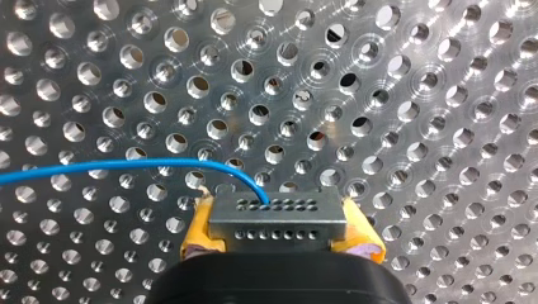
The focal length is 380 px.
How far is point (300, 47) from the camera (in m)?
0.152
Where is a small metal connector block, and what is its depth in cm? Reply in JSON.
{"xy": [293, 224], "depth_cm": 11.0}
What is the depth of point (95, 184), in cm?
18.1
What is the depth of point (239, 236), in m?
0.114
